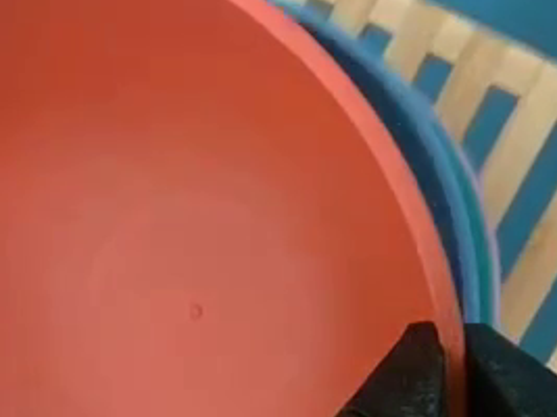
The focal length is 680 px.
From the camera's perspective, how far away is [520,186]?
23.3 cm

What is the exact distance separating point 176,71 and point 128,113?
0.02 meters

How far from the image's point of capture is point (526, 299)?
228 mm

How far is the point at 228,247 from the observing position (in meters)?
0.14

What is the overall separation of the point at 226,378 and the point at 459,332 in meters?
0.07

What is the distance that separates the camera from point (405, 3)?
0.26m

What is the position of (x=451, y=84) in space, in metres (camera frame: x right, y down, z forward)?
(0.065, -0.047, 0.248)

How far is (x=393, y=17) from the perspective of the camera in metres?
0.26

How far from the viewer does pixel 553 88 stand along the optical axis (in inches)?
9.03

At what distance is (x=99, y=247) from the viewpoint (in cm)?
15.3

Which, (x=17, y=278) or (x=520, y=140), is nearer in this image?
(x=17, y=278)

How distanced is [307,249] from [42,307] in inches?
2.47

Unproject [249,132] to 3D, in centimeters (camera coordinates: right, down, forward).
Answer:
(-0.5, -1.4, 13.0)

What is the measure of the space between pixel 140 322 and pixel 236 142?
0.05m

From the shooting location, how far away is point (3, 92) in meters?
0.14
